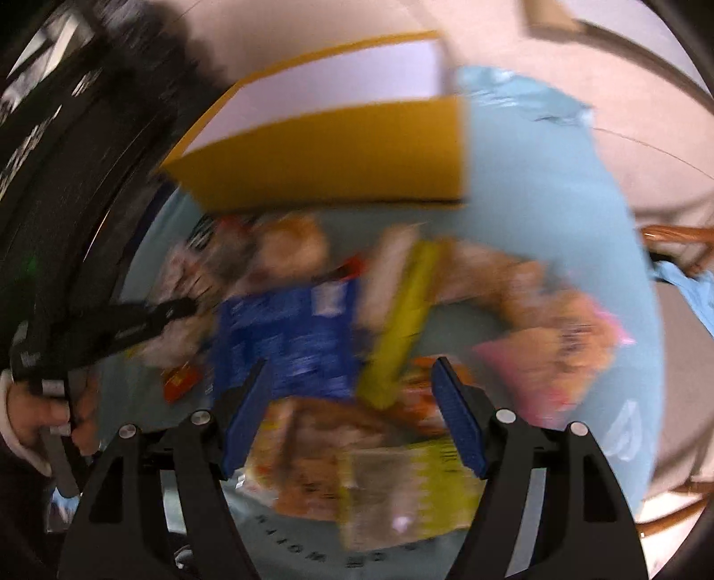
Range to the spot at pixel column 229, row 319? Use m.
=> roughly 0.187 m
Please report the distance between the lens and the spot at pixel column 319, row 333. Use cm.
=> roughly 16.5 cm
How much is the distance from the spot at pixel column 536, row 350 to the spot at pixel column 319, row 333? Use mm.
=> roughly 139 mm
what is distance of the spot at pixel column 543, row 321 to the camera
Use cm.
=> roughly 15.0 cm
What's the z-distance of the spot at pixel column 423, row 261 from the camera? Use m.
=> roughly 0.208 m
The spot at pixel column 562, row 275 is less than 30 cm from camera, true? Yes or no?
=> yes
